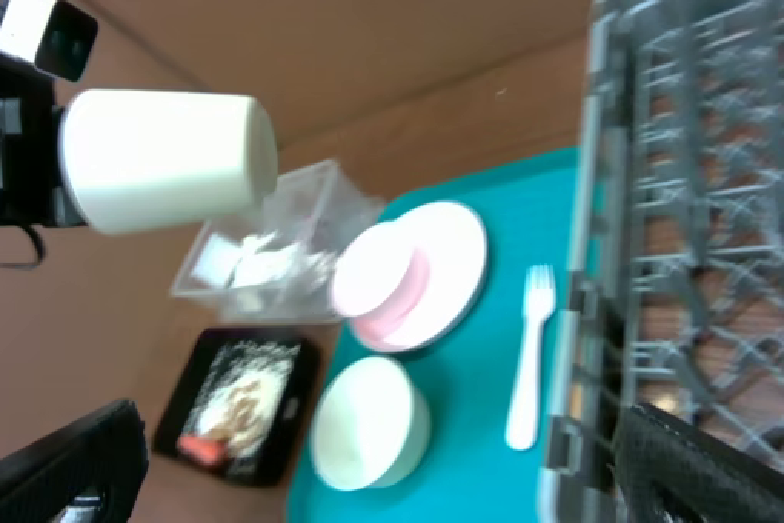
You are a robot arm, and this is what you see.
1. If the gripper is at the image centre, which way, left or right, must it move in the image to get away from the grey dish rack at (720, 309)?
left
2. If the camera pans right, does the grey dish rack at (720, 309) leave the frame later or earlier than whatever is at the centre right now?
later
